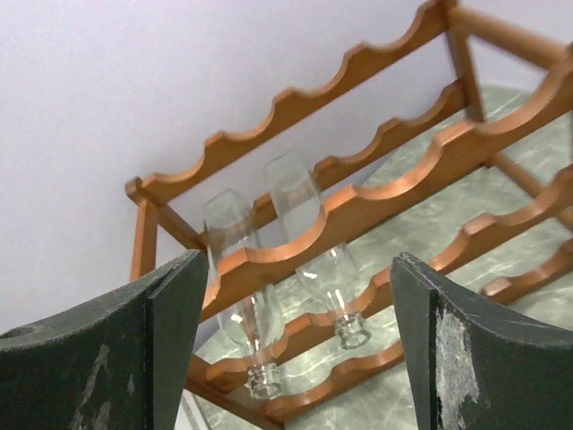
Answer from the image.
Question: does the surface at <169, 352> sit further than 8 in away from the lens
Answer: No.

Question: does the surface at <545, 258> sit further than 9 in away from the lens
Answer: Yes.

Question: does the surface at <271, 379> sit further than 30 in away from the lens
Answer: No.

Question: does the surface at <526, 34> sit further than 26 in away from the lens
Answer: No.

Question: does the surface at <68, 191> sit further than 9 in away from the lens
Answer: Yes.

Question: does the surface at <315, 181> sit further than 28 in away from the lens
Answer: No.

